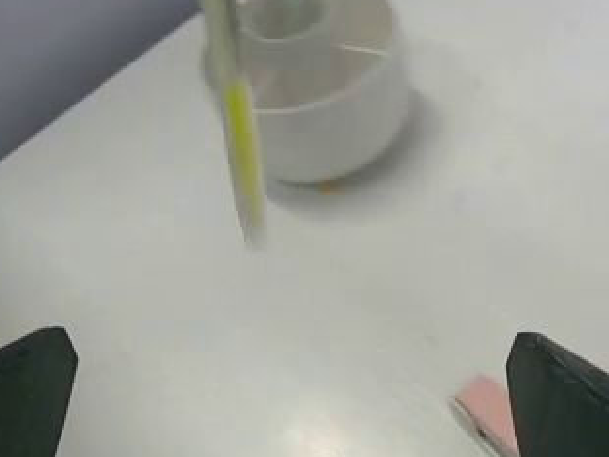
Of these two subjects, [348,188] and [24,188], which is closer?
[348,188]

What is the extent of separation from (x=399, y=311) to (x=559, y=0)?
0.327 metres

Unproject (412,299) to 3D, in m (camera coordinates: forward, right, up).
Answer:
(0.509, 0.072, -0.048)

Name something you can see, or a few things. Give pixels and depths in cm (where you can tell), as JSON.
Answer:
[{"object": "tub", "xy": [328, 131], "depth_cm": 52.9}, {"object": "yellow-green pen", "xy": [227, 83]}]

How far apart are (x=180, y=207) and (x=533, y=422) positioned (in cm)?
50.8

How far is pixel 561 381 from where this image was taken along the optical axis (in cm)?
11.7

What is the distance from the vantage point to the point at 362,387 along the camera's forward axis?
18.85 inches

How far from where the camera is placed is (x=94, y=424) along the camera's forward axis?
20.16 inches

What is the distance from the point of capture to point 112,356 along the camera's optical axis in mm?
544

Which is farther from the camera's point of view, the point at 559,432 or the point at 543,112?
the point at 543,112

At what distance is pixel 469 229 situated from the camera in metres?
0.531

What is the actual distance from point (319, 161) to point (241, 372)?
15.8 cm

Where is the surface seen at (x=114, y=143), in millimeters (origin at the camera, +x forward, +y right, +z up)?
(686, -169, 75)

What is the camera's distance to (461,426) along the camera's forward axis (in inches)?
17.57

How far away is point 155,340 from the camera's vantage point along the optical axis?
54.2 cm

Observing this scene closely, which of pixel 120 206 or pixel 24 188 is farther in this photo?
pixel 24 188

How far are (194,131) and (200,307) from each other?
184 millimetres

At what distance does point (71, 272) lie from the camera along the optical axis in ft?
1.981
